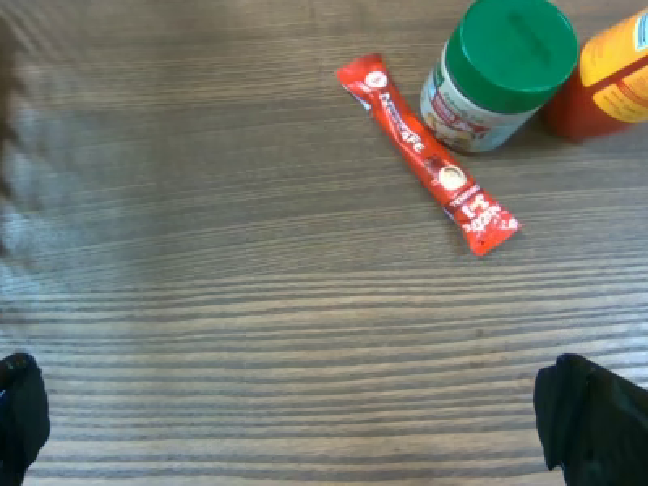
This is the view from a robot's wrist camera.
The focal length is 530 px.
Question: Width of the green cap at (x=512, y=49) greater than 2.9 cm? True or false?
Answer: true

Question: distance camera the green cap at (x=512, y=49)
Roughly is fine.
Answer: 0.28 m

